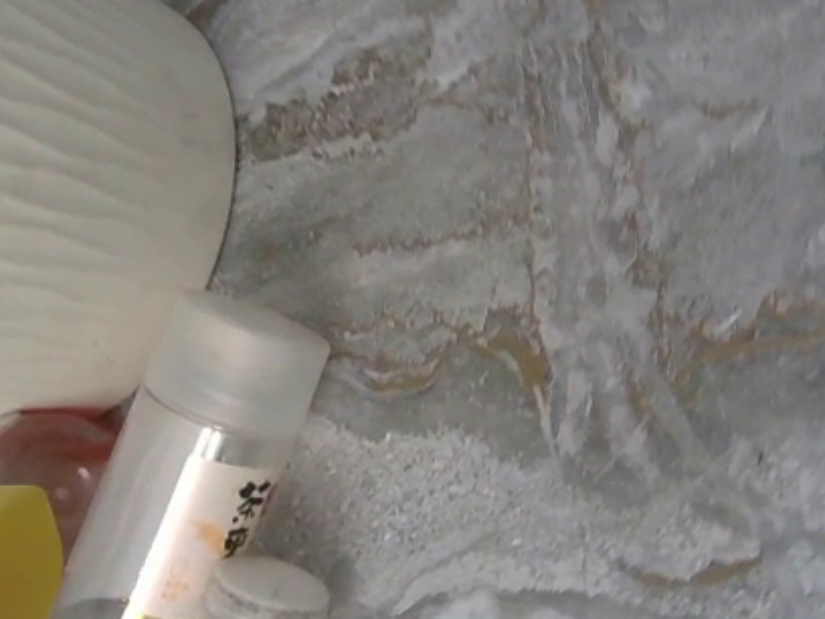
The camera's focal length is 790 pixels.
Someone who gets it wrong says the white cap at (x=235, y=365) is on which side of the gripper in the camera view, left or right?
right
Was the camera aimed too far right to have the white cap at (x=235, y=365) centred?
yes
